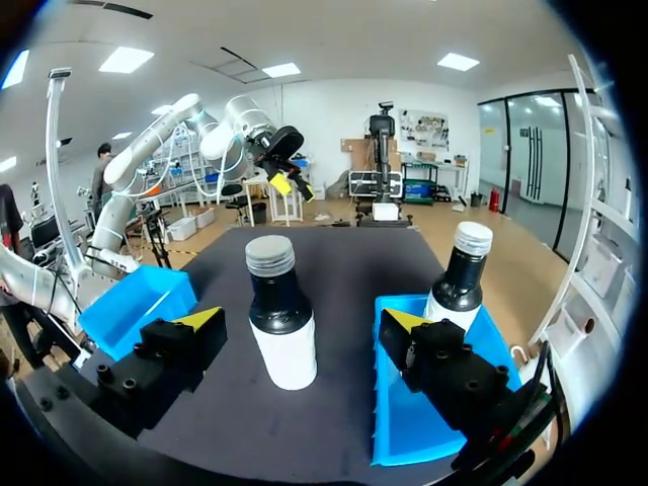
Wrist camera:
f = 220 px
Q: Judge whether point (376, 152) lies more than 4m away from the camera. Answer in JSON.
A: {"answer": false}
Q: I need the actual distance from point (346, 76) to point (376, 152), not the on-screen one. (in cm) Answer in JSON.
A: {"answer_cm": 242.2}
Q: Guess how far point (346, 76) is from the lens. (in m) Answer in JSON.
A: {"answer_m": 3.379}
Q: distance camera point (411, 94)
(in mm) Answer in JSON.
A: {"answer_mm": 3351}
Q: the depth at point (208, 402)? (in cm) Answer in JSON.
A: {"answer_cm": 19.3}
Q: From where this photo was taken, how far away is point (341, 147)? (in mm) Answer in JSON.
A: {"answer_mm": 4003}
